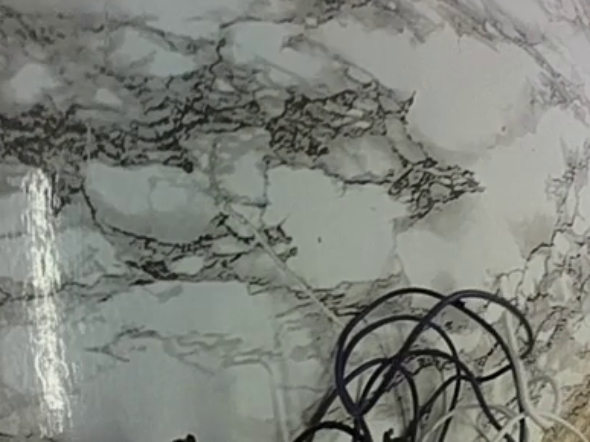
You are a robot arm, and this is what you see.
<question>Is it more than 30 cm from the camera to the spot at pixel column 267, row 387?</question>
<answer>No.</answer>
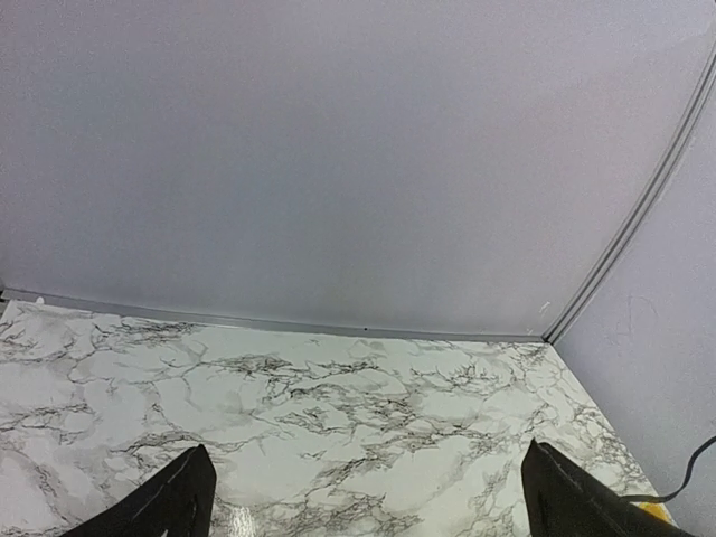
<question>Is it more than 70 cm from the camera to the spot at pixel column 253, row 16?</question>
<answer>No.</answer>
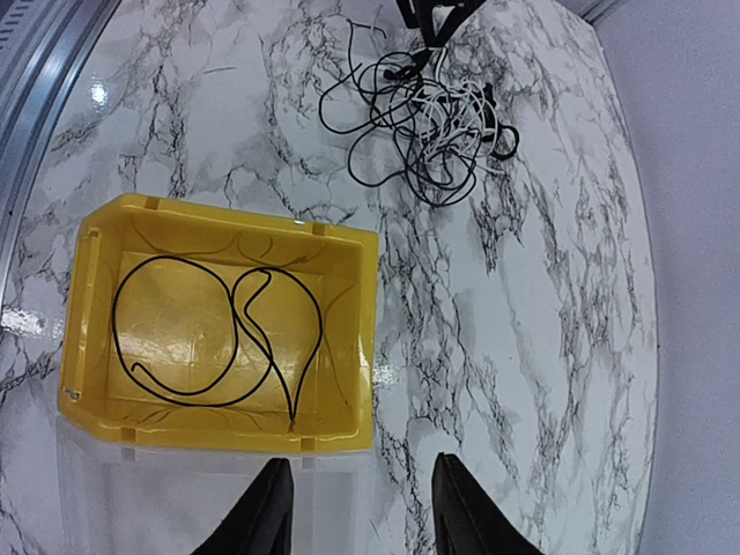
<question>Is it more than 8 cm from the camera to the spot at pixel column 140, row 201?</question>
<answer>Yes.</answer>
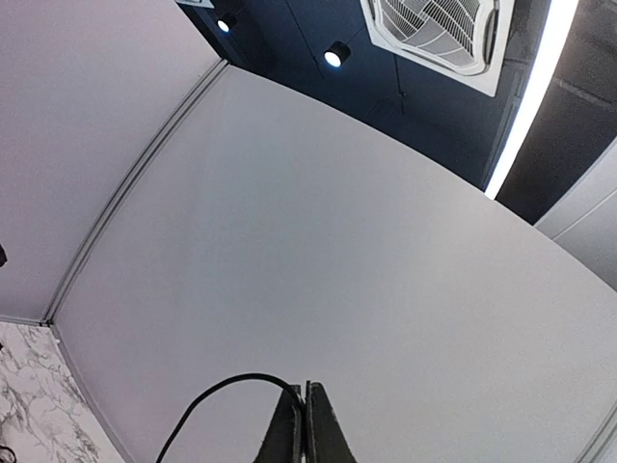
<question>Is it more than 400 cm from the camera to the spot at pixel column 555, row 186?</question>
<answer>No.</answer>
